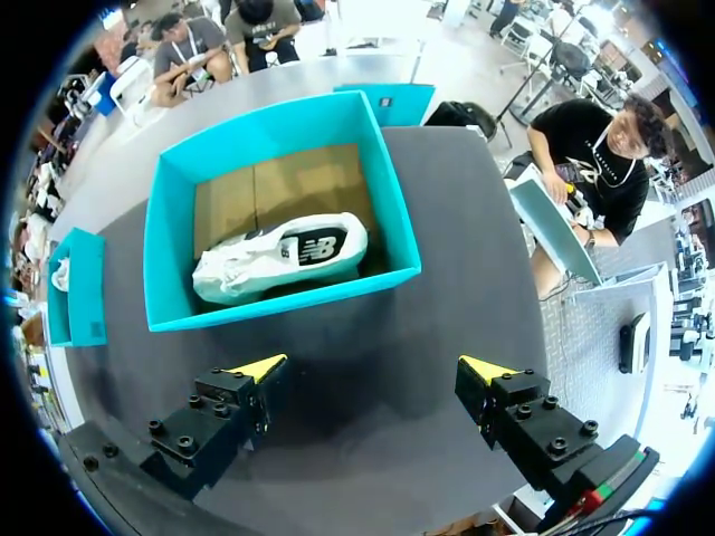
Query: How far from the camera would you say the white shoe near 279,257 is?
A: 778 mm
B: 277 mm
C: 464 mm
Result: B: 277 mm
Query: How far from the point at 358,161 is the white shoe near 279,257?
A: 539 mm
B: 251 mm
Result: B: 251 mm
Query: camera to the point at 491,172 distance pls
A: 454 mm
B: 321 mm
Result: A: 454 mm
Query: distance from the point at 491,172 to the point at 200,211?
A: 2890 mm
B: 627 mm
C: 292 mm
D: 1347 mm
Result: B: 627 mm
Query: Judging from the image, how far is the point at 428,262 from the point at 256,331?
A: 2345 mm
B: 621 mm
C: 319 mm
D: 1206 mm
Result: C: 319 mm
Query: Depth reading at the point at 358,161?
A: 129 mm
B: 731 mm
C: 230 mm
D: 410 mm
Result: D: 410 mm
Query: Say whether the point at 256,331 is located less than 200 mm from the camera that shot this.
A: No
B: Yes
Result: A: No
